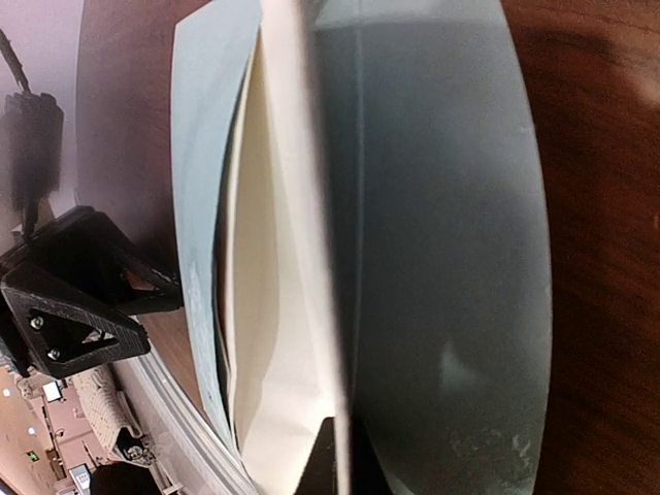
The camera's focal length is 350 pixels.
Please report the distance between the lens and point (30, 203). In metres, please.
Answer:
about 0.133 metres
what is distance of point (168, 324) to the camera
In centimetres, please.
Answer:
about 21.0 centimetres
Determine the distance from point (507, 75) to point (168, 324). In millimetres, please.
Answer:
about 227 millimetres
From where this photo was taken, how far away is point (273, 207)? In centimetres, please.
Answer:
about 10.1 centimetres
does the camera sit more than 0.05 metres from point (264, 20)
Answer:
yep
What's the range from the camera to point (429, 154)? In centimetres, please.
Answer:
about 6.7 centimetres
